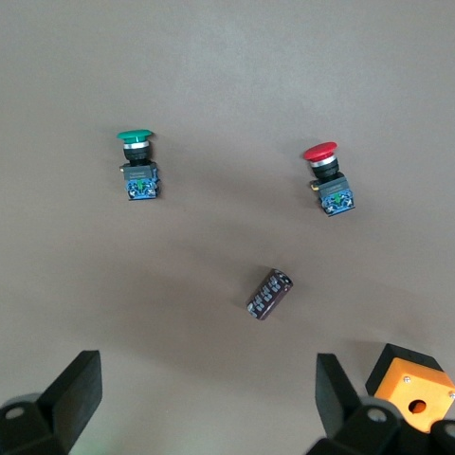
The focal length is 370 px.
With scissors working down from the picture's top, which of the green button near [136, 168] or the dark striped cylinder near [269, 292] do they reach first?
Answer: the green button
Would moving the dark striped cylinder near [269, 292] a bit to the right, as the camera sees it, bring it sideways closer to the green button near [136, 168]?
Answer: no
An arm moving in from the image's left side grabs the first object it reaches horizontally. Which is it, the green button near [136, 168] or the dark striped cylinder near [269, 292]?
Answer: the green button
